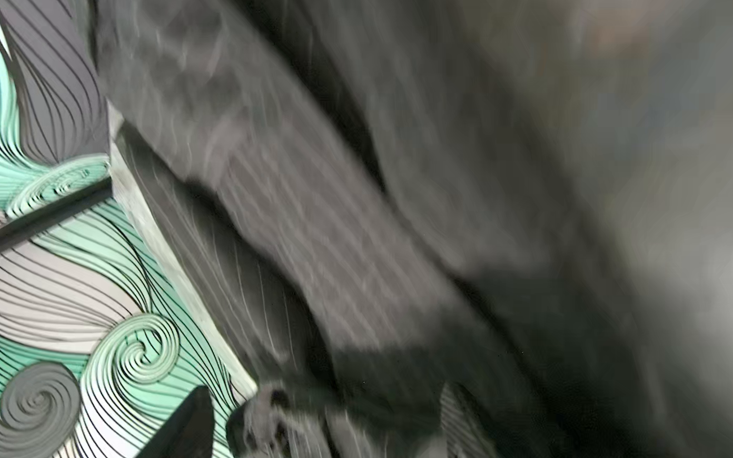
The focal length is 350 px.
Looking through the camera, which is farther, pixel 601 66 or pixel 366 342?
pixel 366 342

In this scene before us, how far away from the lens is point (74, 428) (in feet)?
1.699

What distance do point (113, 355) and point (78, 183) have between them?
0.275m

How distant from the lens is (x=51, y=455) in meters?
0.496

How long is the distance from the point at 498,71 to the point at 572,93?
14 mm

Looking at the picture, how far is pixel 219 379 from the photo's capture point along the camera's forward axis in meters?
0.651

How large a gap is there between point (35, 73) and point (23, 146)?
0.127 m

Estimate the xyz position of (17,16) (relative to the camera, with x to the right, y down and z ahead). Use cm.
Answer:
(-23.9, -13.6, 20.6)

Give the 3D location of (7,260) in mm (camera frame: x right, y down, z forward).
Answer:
(-563, 48, 495)

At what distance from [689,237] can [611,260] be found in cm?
1.4

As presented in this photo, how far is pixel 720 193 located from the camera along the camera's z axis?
0.224 feet

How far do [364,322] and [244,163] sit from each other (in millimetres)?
79

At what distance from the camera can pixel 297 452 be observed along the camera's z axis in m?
0.189

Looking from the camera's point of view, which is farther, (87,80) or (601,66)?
(87,80)

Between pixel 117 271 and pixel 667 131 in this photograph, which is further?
pixel 117 271

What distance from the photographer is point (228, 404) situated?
0.653 meters

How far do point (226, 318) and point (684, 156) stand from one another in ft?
0.778

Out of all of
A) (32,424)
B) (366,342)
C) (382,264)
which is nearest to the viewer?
(382,264)

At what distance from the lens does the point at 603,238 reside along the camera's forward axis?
0.084 metres

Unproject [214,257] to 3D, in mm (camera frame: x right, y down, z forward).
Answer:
(-91, 16, 204)

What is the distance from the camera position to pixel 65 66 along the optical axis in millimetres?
269

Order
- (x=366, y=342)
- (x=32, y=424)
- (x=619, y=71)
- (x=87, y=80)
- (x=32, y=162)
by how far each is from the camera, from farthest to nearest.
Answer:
(x=32, y=424), (x=32, y=162), (x=87, y=80), (x=366, y=342), (x=619, y=71)

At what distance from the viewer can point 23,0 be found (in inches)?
7.83
